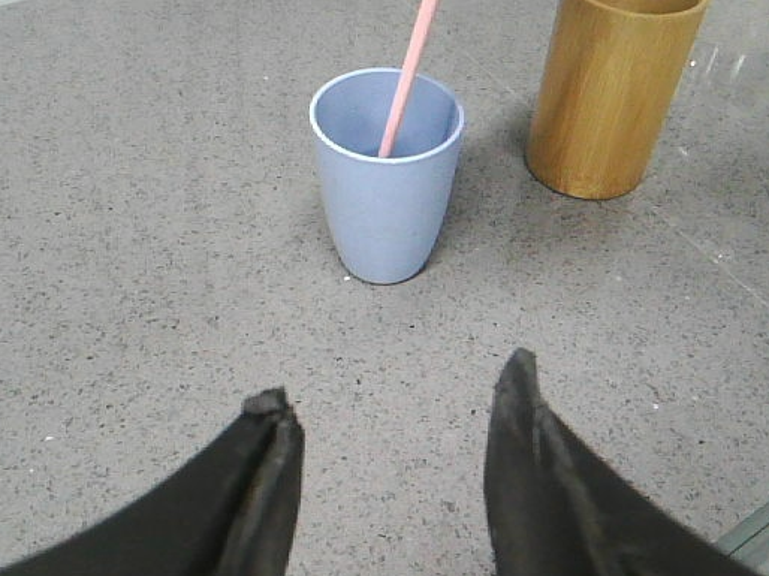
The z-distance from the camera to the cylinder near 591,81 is 431 mm.
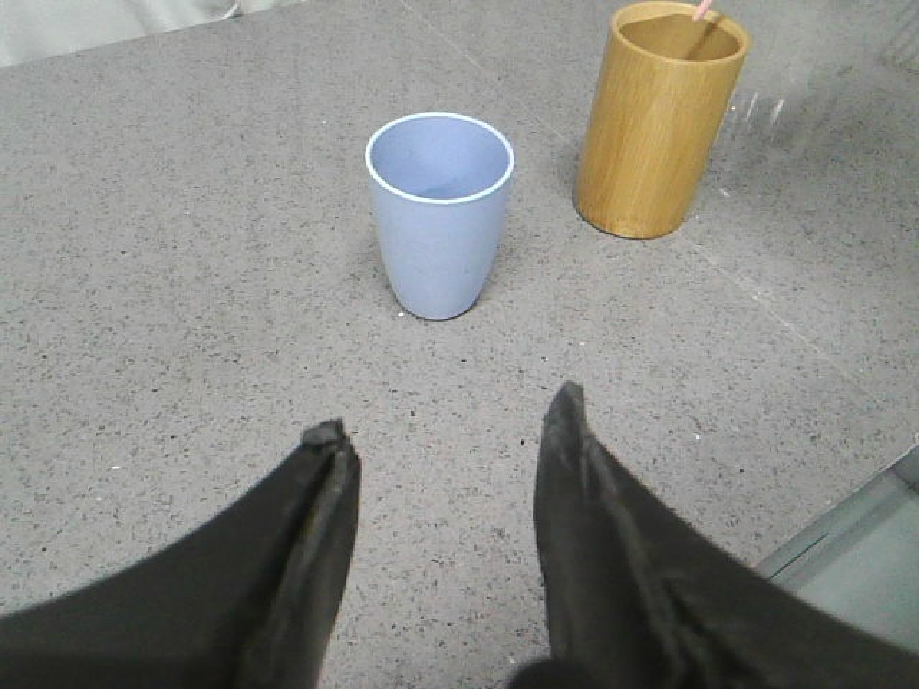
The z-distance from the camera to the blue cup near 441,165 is 415 mm.
